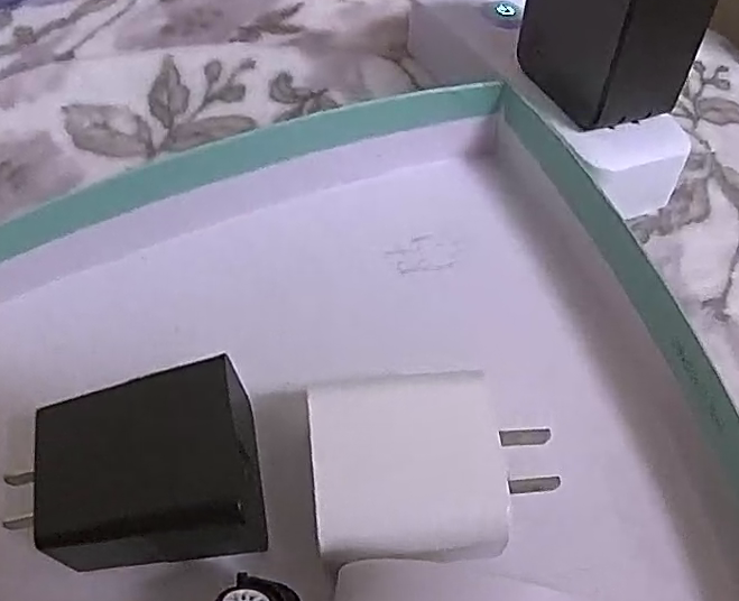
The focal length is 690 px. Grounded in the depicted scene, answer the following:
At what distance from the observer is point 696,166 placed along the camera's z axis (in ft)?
0.810

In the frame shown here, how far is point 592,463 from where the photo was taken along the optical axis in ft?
0.567

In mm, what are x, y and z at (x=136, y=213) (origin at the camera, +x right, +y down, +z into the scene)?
(-71, -30, 207)

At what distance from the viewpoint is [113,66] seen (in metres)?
0.278

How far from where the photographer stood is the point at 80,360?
0.192m

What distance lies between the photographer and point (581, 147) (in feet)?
0.672

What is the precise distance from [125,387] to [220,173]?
0.083 m

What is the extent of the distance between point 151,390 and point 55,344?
0.064 m

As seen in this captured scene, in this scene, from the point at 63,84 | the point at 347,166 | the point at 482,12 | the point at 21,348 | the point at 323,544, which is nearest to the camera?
the point at 323,544

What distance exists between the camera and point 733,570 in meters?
0.152

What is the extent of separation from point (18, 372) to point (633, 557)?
183mm

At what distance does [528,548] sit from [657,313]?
0.073 metres

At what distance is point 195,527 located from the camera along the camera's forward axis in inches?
5.39

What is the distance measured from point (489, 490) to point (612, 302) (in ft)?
0.266

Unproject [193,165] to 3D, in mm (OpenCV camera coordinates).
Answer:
(-52, -43, 205)

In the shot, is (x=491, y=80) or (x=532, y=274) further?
(x=491, y=80)

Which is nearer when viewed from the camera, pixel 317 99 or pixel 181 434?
pixel 181 434

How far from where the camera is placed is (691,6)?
6.77 inches

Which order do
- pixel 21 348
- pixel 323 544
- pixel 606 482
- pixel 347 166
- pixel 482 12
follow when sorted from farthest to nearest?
pixel 482 12, pixel 347 166, pixel 21 348, pixel 606 482, pixel 323 544

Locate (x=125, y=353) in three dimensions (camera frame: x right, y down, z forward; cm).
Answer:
(-7.1, 1.4, 19.3)

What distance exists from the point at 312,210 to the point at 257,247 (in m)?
0.022

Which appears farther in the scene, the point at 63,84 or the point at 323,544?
the point at 63,84

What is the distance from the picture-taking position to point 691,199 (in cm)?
23.6
